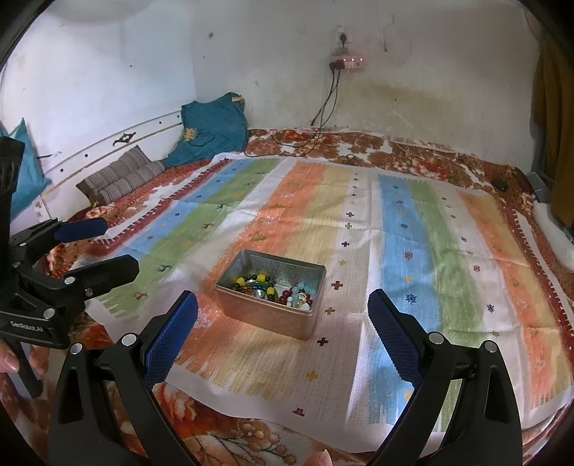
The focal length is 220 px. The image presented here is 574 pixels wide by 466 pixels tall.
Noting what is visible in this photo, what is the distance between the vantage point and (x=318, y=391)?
210 millimetres

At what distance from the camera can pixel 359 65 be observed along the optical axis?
76.7 centimetres

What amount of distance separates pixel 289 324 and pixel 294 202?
0.38 meters

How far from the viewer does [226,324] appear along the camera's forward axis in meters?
0.31

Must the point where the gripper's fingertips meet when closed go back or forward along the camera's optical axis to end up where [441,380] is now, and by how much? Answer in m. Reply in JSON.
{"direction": "back", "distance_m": 0.084}

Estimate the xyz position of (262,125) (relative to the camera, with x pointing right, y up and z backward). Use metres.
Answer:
(-0.140, 0.639, -1.185)

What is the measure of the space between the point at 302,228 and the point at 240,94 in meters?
1.07

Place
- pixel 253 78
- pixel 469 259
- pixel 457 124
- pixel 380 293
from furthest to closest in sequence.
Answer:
pixel 253 78, pixel 457 124, pixel 469 259, pixel 380 293

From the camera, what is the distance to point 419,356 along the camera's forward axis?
6.0 centimetres

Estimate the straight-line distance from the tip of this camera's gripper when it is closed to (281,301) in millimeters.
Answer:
228

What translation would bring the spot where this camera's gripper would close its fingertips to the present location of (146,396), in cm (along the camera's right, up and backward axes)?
(-4.0, -0.9, 8.9)

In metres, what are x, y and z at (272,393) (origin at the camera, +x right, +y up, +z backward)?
(-0.016, -0.188, -0.211)

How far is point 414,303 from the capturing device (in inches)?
12.53

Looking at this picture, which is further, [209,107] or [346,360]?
[209,107]

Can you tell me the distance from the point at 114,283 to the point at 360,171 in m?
0.81

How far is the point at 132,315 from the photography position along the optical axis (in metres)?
0.29

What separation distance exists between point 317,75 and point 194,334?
1.18 metres

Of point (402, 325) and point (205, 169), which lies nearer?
point (402, 325)

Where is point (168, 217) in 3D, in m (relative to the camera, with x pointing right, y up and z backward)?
(-0.338, 0.049, -0.566)

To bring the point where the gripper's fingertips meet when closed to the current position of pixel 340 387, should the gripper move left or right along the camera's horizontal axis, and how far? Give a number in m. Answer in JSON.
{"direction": "right", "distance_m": 0.063}

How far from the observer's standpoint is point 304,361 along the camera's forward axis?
25.3 centimetres

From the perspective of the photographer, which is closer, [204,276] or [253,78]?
[204,276]

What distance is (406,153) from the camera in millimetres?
846

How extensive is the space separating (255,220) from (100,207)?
630mm

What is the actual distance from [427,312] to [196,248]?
1.540ft

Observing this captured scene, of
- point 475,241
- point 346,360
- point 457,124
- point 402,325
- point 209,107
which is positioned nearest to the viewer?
point 402,325

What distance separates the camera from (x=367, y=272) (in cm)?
38.2
